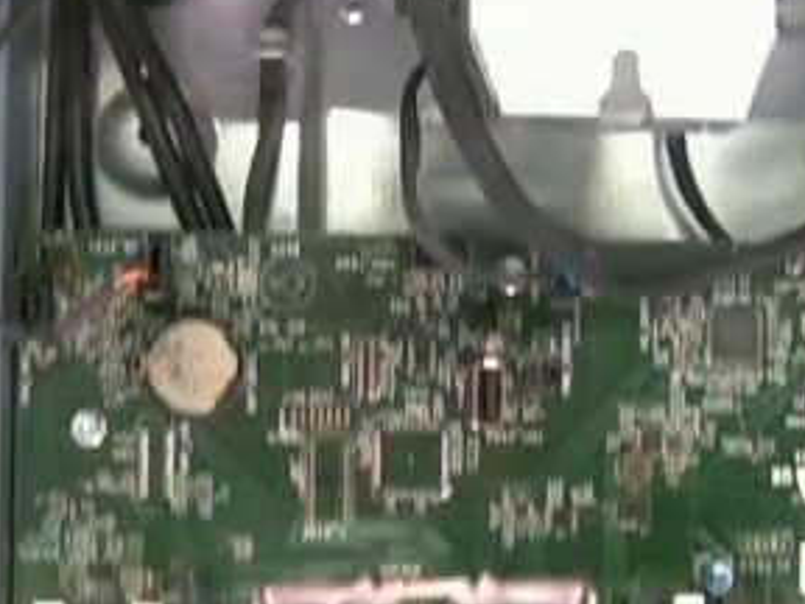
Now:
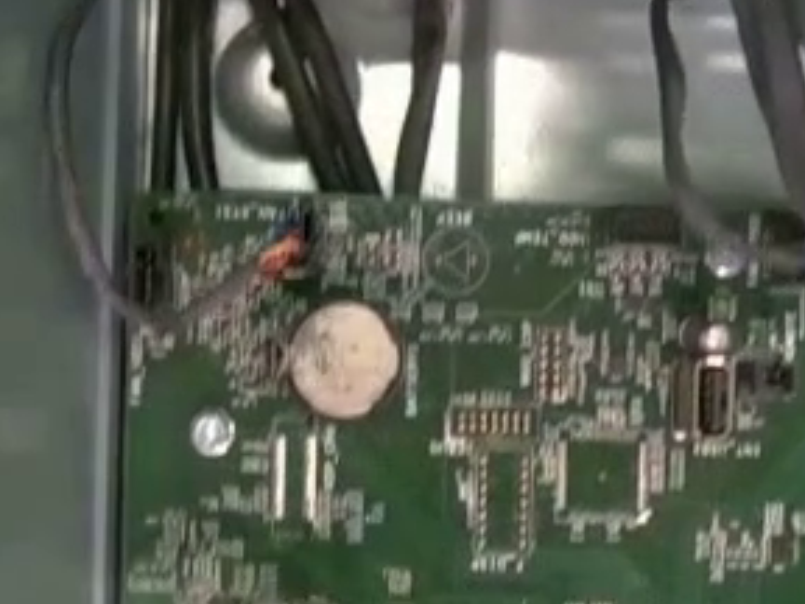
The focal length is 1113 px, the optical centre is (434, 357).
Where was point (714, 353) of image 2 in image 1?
[489, 357]
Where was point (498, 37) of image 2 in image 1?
[331, 97]
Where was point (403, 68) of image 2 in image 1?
[252, 124]
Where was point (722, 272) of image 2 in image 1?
[510, 290]
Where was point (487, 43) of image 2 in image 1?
[321, 102]
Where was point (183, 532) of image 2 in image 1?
[64, 510]
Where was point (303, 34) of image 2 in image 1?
[163, 98]
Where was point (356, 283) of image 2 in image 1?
[205, 304]
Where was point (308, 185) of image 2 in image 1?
[172, 222]
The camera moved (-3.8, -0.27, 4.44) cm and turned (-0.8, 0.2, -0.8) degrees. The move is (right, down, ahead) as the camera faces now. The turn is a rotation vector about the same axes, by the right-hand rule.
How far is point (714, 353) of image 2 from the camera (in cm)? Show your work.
Same point in image 1: (489, 357)
Lens distortion: small
Corrected for the turn = (489, 357) rotated by (0.8, -0.2, 0.8) degrees = (485, 342)
Shift in x = 485 − 714 = -229 px
Pixels from centre = 485 − 434 = 51 px
Depth = (focal length × move right − pixels from centre × move ahead) ÷ shift = (1113 × (-3.8) − 51 × 4.44) ÷ (-229) = (-4229.4 − 226.44) ÷ (-229) = -4455.84 ÷ (-229) = 19.5 cm
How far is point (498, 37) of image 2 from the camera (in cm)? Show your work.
Same point in image 1: (331, 97)
Lens distortion: small
Corrected for the turn = (331, 97) rotated by (0.8, -0.2, 0.8) degrees = (330, 79)
Shift in x = 330 − 498 = -168 px
Pixels from centre = 330 − 434 = -104 px
Depth = (focal length × move right − pixels from centre × move ahead) ÷ shift = (1113 × (-3.8) − (-104) × 4.44) ÷ (-168) = (-4229.4 − (-461.76)) ÷ (-168) = -3767.64 ÷ (-168) = 22.4 cm
